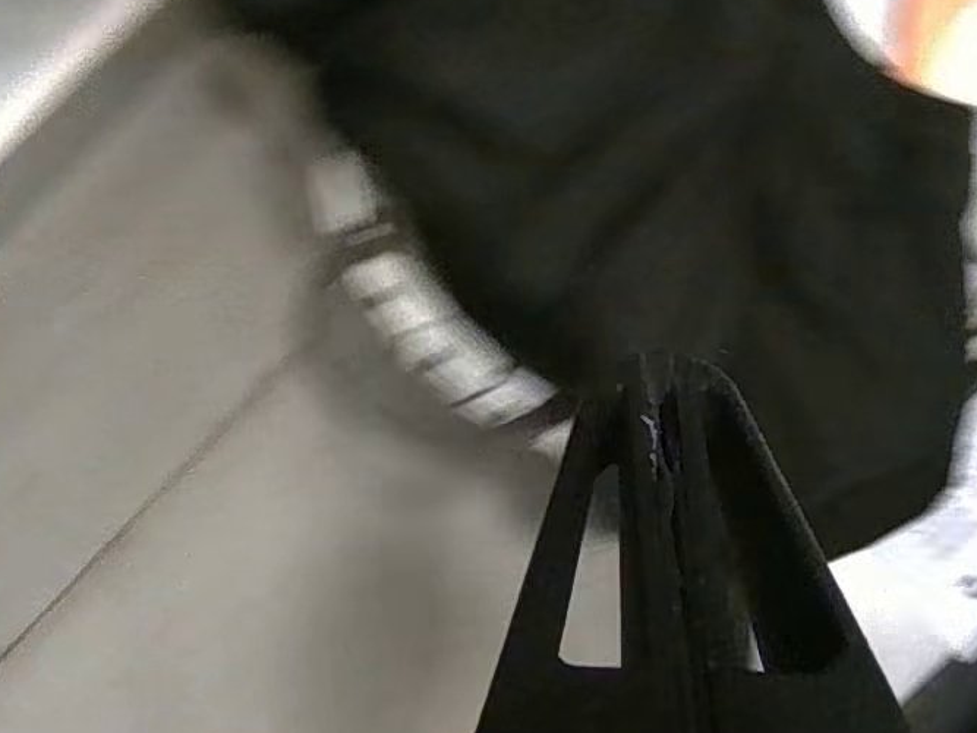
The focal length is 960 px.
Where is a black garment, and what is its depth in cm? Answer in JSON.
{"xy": [677, 182], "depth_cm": 38.8}
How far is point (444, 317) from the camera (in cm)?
41.7
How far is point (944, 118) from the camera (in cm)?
42.1
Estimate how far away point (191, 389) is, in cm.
77.3
